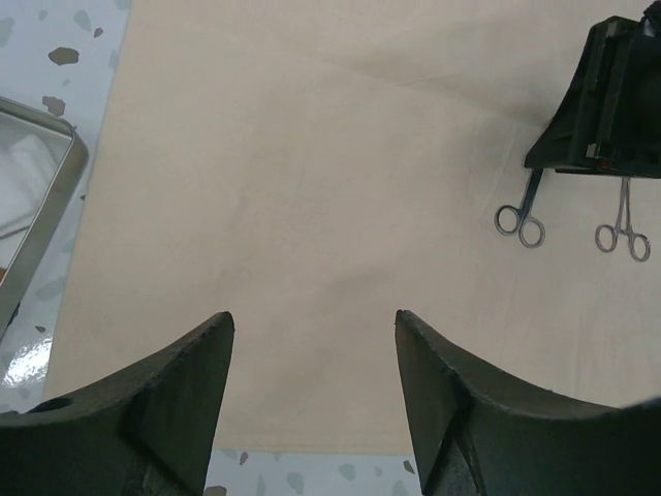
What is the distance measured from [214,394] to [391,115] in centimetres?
29.0

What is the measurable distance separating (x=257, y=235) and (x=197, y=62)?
0.14 m

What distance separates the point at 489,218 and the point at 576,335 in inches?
5.34

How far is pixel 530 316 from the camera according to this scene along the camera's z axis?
355 millimetres

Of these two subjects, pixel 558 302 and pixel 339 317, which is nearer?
pixel 339 317

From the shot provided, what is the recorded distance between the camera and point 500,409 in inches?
2.50

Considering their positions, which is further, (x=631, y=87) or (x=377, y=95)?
(x=377, y=95)

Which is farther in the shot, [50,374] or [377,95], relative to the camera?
[377,95]

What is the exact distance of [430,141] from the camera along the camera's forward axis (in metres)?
0.35

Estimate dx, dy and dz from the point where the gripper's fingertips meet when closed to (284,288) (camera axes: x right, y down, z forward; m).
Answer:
(-0.031, 0.003, 0.151)

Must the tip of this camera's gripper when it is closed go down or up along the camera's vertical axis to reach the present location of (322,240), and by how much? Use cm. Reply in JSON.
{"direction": "up", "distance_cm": 3.3}

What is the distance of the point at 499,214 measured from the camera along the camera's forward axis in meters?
0.36

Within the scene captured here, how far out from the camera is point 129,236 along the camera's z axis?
0.905ft

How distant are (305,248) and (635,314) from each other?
1.093ft

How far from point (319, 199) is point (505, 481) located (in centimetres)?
27.1

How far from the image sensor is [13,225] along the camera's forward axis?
0.835 feet

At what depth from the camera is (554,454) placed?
5.0cm

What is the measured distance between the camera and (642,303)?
0.39 meters

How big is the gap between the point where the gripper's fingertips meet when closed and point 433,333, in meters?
0.05

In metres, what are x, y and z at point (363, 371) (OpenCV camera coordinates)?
(0.020, 0.091, 0.306)

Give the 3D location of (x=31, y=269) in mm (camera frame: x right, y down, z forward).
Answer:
(-195, 11, 254)

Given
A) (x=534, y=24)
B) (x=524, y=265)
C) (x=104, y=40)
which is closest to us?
(x=104, y=40)

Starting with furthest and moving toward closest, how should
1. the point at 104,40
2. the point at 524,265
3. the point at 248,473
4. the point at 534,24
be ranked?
the point at 534,24, the point at 524,265, the point at 104,40, the point at 248,473

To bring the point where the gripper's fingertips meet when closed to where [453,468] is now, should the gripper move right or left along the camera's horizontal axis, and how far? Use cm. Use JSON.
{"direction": "right", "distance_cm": 3.2}

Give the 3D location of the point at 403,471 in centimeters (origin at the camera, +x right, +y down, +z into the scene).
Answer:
(5.0, 16.8, 30.5)

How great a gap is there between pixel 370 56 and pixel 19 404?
1.194ft

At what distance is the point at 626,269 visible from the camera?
0.39 meters
